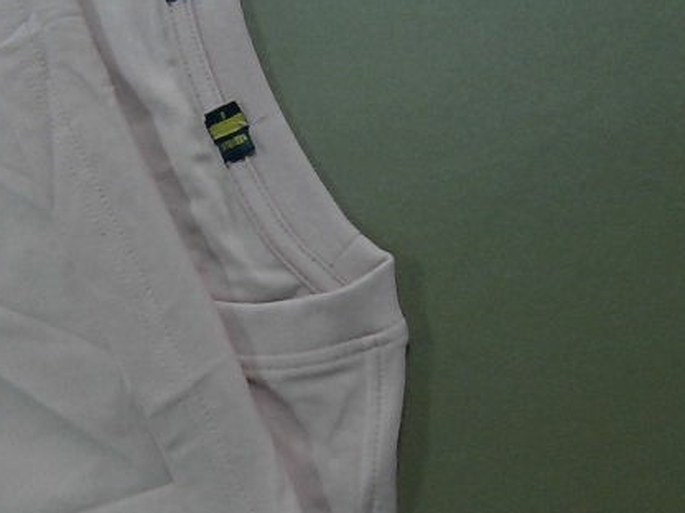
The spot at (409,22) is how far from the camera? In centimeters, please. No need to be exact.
23
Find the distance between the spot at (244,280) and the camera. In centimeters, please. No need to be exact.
24
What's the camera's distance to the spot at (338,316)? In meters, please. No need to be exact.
0.23
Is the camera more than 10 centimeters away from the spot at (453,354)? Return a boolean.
true
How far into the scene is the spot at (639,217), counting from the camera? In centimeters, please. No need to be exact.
22
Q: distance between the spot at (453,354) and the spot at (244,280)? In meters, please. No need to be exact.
0.07
